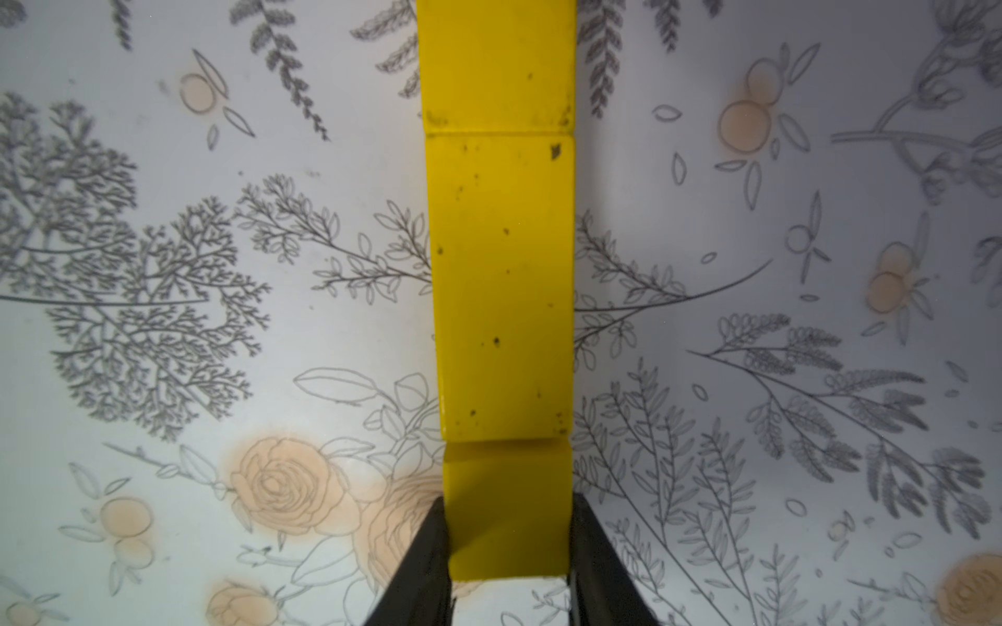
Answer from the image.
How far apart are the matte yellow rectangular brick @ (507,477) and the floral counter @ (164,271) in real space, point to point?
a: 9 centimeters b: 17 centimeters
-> a: 9 centimeters
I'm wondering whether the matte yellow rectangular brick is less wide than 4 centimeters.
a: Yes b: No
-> a: Yes
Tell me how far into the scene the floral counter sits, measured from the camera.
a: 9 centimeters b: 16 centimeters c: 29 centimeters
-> a: 9 centimeters
